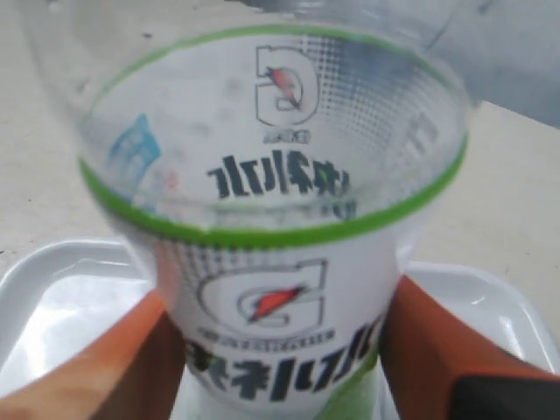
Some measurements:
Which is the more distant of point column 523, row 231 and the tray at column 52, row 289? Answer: point column 523, row 231
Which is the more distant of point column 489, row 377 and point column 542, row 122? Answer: point column 542, row 122
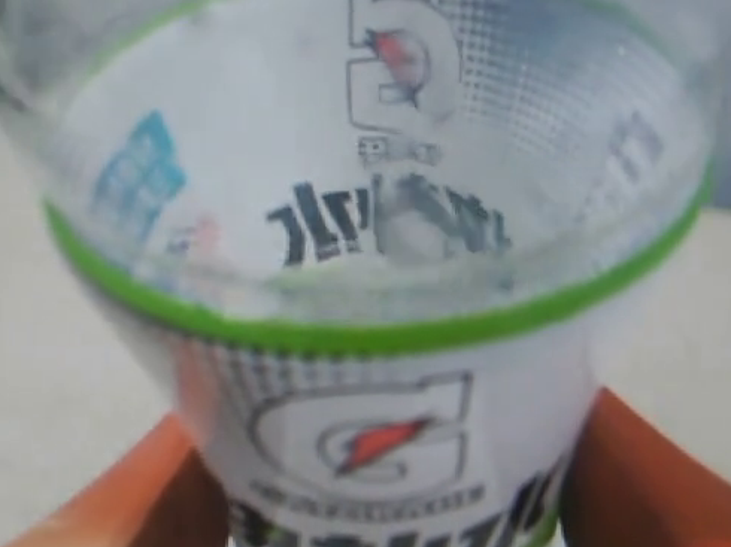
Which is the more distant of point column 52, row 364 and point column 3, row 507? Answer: point column 52, row 364
